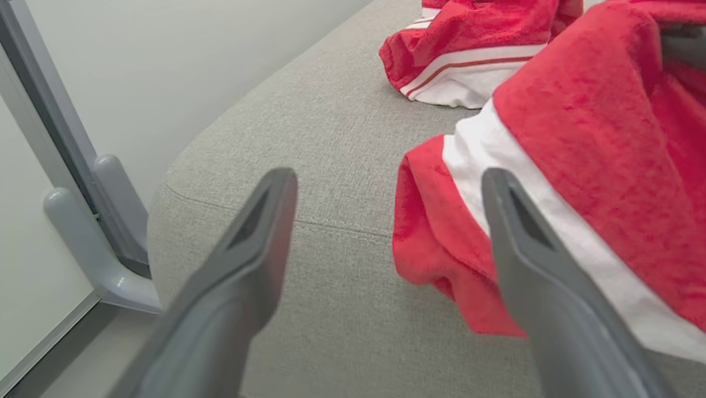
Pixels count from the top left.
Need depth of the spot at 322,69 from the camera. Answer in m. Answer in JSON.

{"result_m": 0.521}

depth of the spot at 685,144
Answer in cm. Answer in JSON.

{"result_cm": 16.1}

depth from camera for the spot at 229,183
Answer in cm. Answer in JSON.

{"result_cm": 41.1}

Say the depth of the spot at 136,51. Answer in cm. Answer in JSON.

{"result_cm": 72.3}

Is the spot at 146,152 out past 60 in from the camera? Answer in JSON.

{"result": false}

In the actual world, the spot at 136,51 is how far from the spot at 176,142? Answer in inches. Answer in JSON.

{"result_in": 6.3}

